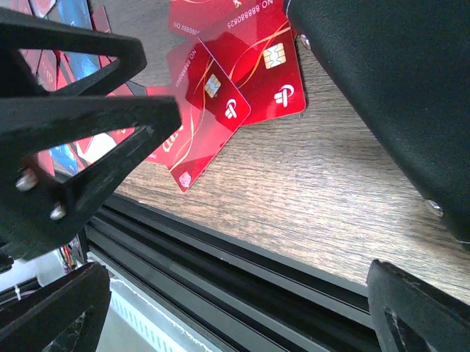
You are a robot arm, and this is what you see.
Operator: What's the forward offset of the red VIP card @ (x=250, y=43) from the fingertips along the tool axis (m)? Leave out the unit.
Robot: 0.076
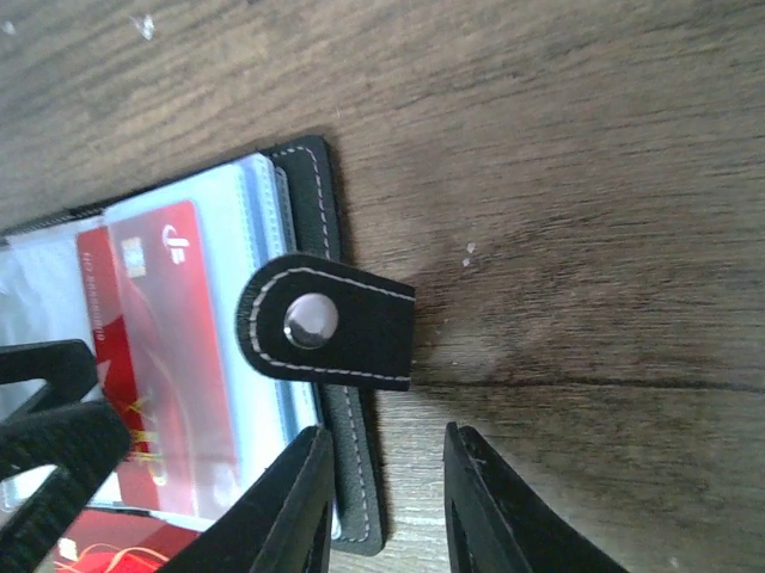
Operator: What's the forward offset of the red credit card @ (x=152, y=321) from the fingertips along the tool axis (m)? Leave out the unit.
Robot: 0.039
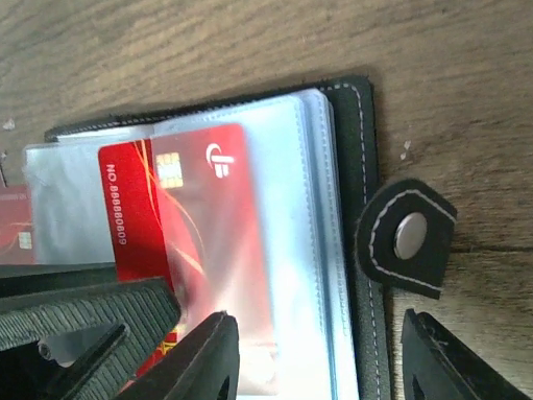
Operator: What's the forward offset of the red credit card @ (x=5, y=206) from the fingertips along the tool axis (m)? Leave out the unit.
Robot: 0.112
